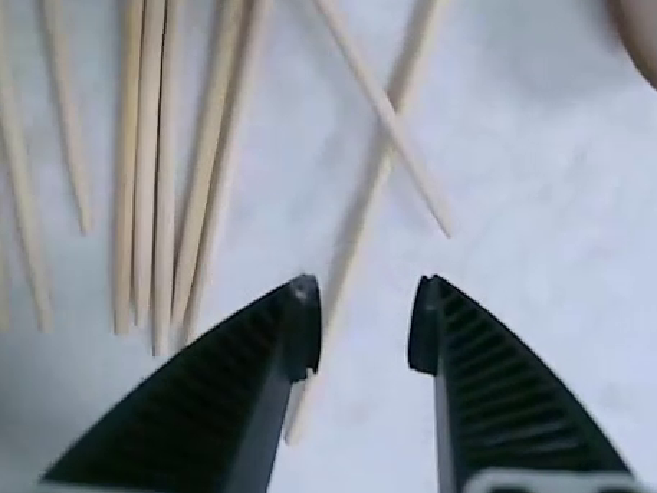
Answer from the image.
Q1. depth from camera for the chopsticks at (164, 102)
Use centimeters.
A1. 19.5 centimeters

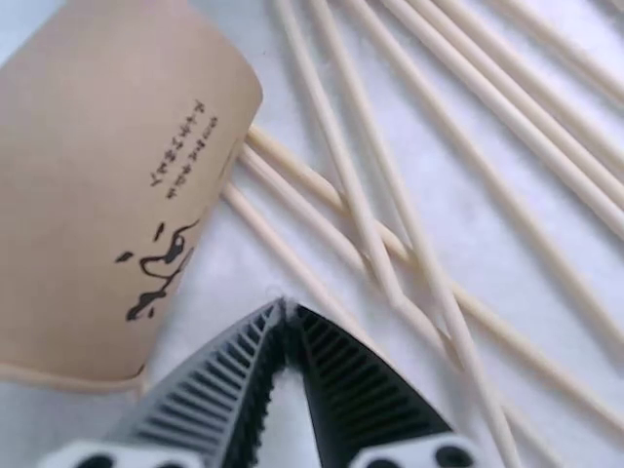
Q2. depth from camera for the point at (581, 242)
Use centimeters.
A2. 13.3 centimeters

